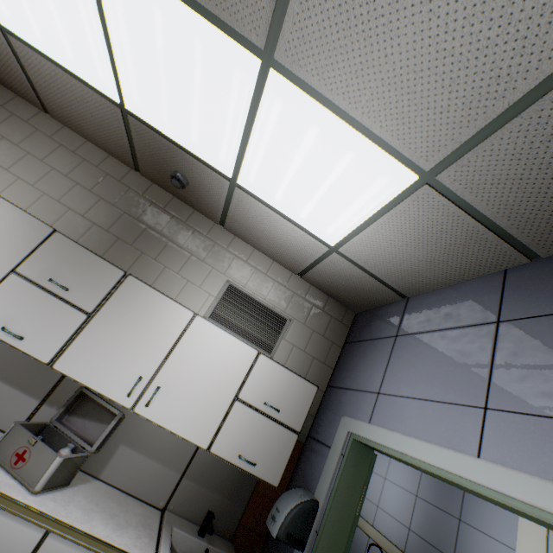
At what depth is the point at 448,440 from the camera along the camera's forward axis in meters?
1.42

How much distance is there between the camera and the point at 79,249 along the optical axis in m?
2.10

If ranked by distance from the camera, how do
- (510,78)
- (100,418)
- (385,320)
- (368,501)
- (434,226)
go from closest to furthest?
(510,78)
(434,226)
(100,418)
(385,320)
(368,501)

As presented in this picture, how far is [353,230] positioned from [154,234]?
191 centimetres

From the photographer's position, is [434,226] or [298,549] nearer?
[434,226]

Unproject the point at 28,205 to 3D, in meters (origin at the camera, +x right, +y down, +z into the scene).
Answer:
(-2.22, -0.64, 2.47)

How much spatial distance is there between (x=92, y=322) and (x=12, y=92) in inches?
102

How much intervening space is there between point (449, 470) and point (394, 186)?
4.84 feet

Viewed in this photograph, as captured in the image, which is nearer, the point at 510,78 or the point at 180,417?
the point at 510,78

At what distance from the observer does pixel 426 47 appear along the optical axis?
3.42ft

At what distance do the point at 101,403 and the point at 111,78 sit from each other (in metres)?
2.39

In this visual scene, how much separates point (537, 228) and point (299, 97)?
1.39 metres

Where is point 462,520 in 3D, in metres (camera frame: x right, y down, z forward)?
(2.67, 3.50, 3.96)

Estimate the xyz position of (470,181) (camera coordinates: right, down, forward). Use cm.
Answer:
(96, -47, 137)

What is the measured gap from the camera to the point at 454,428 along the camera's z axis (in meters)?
1.43

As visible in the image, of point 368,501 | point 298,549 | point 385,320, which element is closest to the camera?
point 298,549

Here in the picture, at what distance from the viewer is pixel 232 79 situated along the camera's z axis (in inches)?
59.8

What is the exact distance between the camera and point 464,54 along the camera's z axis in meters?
1.01

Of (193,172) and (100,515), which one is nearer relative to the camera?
(100,515)

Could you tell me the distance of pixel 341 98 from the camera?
4.37 feet

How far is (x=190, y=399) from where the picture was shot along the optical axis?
2.04 meters

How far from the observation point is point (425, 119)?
1240mm

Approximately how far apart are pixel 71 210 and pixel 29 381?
4.88 feet
